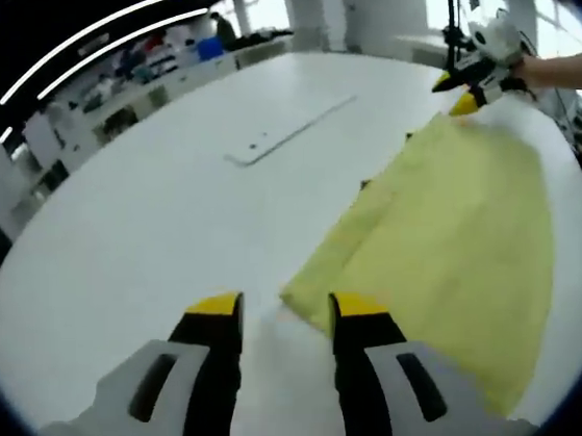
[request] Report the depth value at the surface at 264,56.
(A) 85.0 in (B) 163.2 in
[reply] A
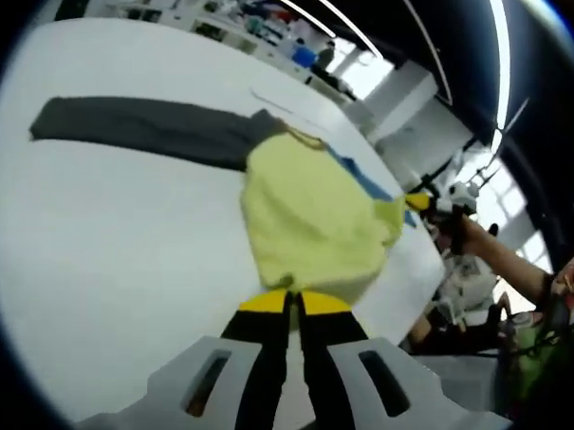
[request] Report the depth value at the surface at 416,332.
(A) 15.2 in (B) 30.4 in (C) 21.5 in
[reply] B
